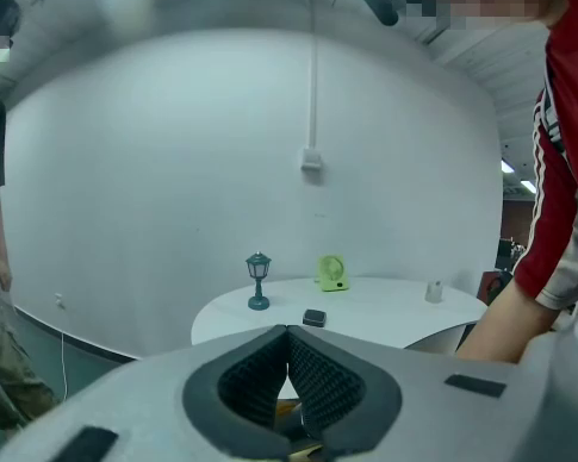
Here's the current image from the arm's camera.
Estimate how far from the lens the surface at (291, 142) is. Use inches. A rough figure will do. Around 32 in.
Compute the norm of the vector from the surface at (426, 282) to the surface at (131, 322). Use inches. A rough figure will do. The distance is about 68 in.
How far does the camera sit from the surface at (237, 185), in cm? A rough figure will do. Estimated at 81 cm.
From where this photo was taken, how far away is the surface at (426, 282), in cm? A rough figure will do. Close to 85 cm.
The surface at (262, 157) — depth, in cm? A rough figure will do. It's about 82 cm away.
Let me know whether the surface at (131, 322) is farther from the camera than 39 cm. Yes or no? Yes.
